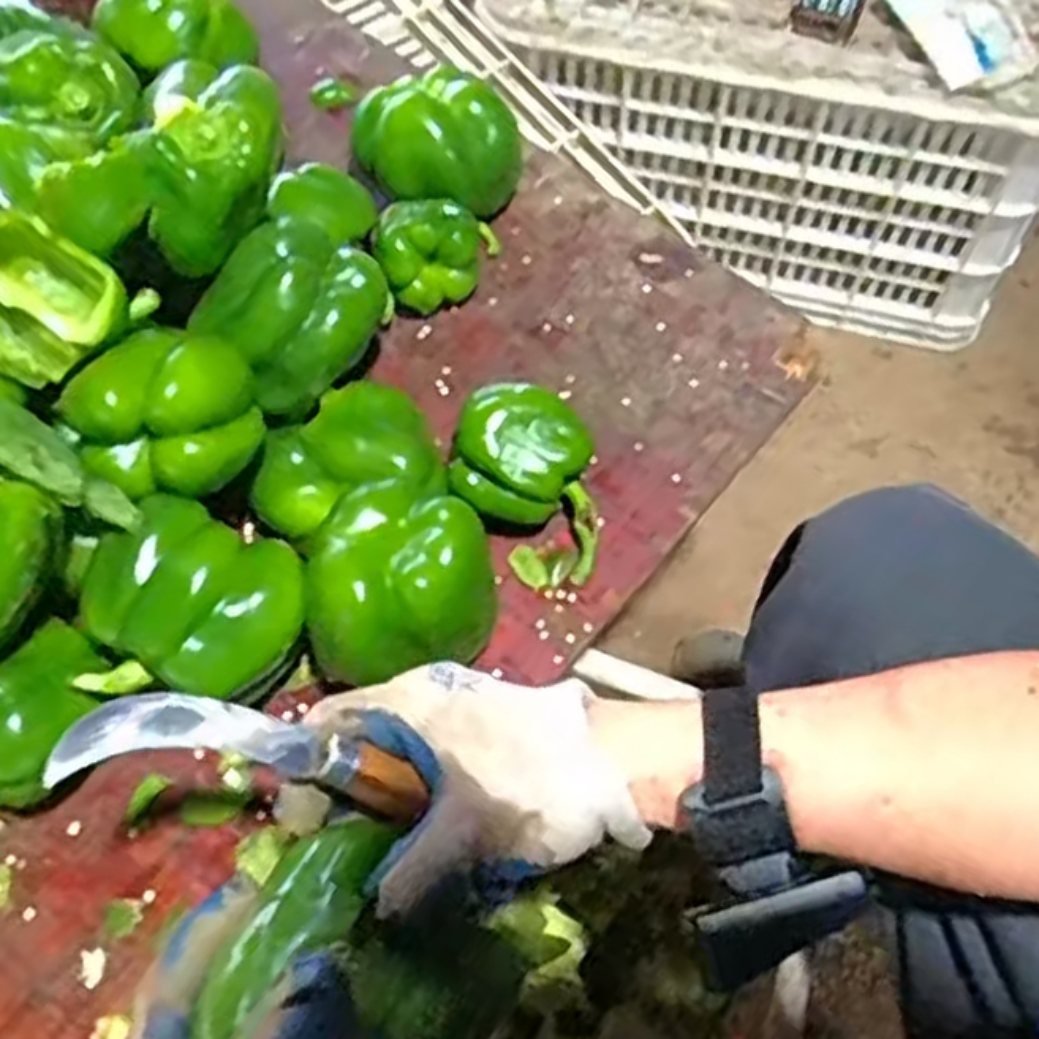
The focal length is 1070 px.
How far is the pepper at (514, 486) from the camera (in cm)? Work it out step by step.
Edges: (531, 383), (531, 588)
Real size ≈ 10.7 cm
Apparent size = 588 − 383 = 205 px
Depth = focal length × real size ÷ apparent size = 1070 × 10.7 ÷ 205 = 55.8 cm
